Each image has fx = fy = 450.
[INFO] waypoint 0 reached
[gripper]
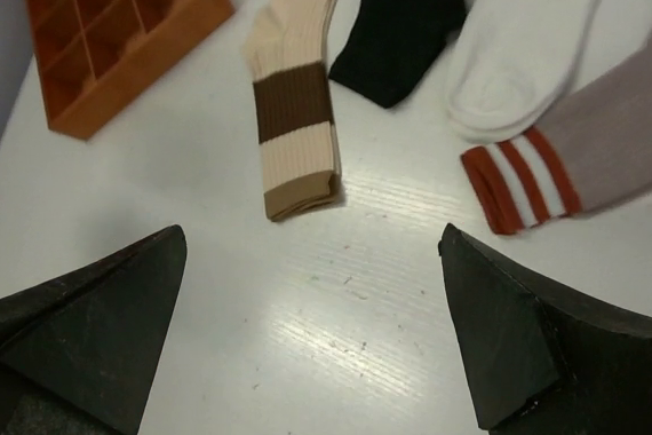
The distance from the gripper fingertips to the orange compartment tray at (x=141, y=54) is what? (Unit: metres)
Roughly 0.429m
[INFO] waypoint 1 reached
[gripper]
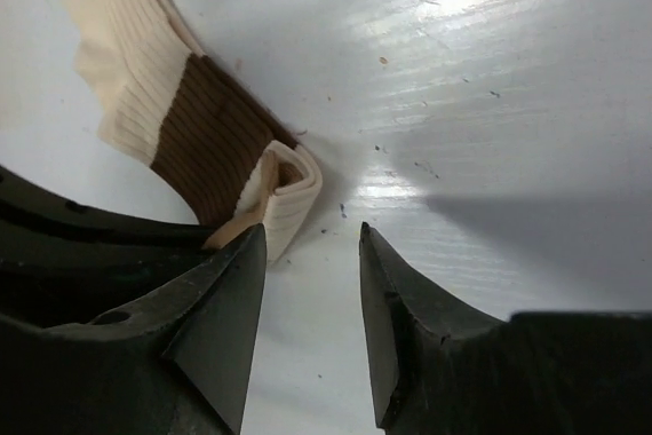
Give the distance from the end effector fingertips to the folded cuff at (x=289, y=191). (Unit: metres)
Roughly 0.029m
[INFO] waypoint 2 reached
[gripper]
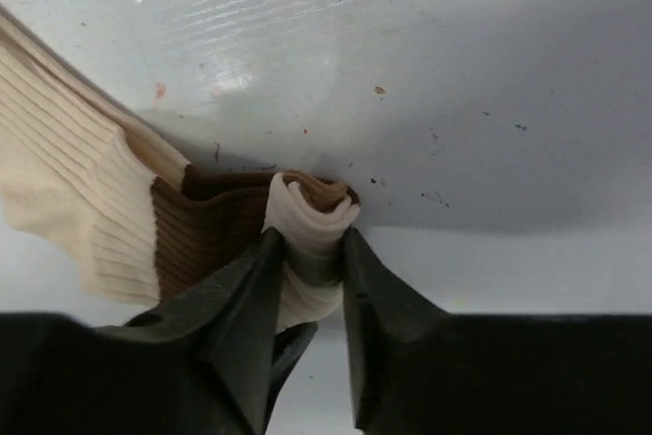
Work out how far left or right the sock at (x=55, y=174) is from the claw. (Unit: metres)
0.102m to the left
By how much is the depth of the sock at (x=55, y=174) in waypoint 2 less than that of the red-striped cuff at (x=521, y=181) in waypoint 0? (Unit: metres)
0.139m
